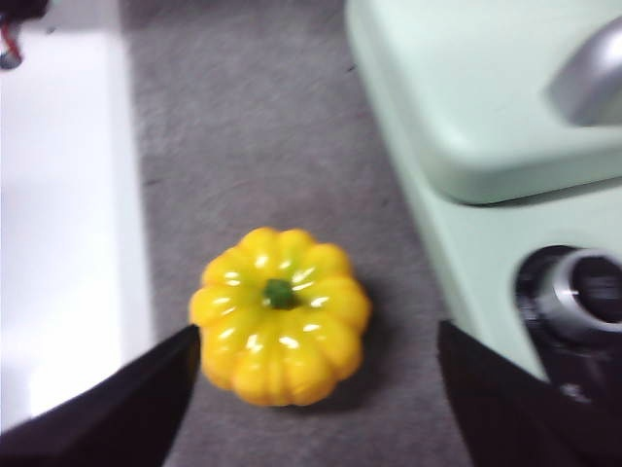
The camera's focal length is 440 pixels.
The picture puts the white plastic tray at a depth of 0.239 metres.
